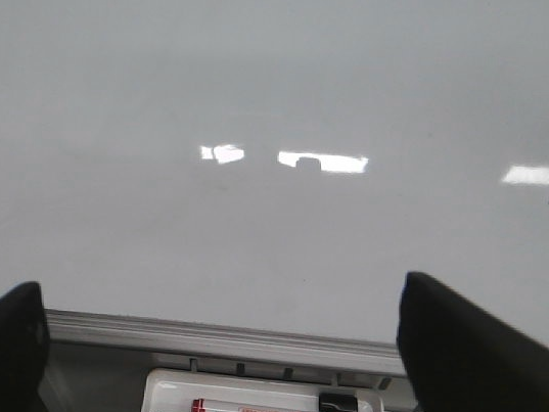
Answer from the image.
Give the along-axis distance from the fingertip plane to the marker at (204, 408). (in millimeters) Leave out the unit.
229
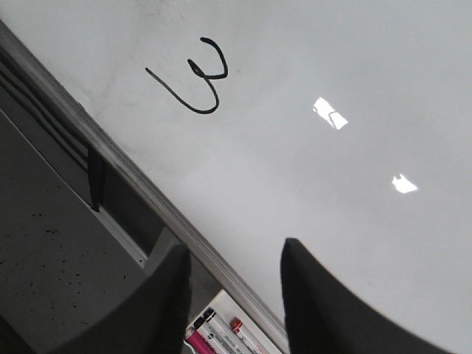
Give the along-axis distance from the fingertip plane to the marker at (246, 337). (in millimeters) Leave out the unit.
254
